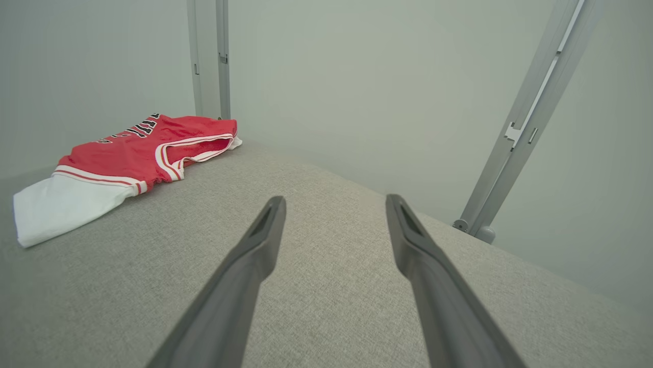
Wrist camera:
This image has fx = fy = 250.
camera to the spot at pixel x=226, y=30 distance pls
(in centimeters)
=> Around 94.2 centimeters.
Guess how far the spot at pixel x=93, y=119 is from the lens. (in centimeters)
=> Around 74.4 centimeters.
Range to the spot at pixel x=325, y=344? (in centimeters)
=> Around 19.8 centimeters.
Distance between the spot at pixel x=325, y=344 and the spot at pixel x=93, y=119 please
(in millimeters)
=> Around 948 millimeters.
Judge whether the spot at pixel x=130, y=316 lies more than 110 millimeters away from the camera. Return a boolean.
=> True
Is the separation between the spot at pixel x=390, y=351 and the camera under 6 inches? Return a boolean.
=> False
